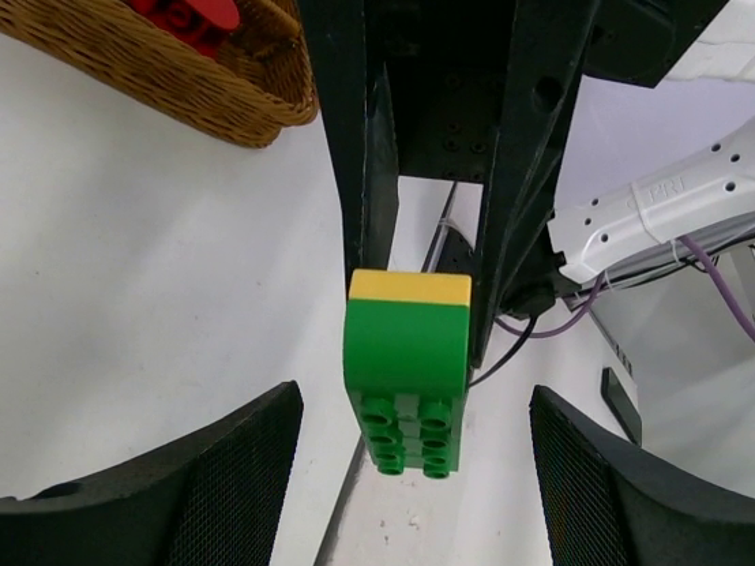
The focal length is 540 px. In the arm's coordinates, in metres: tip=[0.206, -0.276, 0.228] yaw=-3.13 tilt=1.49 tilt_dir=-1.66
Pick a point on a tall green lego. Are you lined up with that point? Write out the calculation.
Tall green lego: pixel (406, 319)
Going straight down, the gripper lands at: (98, 508)
Gap right in the picture ~ -0.022 m (as if seen from straight overhead; perspective puts the point's pixel right of the landing spot)
Gap up in the picture ~ 0.005 m
Picture right, in the arm's axes = (cos(yaw), sin(yaw)) = (cos(-3.13), sin(-3.13)) = (-1.000, -0.012)
Picture up, in the arm's axes = (-sin(yaw), cos(yaw)) = (0.012, -1.000)
Move = gap right * picture right + gap up * picture up = -0.022 * (-1.000, -0.012) + 0.005 * (0.012, -1.000) = (0.022, -0.005) m
Goal = tip + move = (0.206, -0.276) + (0.022, -0.005) = (0.228, -0.281) m
Length of the move = sqrt(0.022**2 + (-0.005)**2) = 0.023 m
Lined up (within 0.02 m)? 0.023 >= 0.02, so no
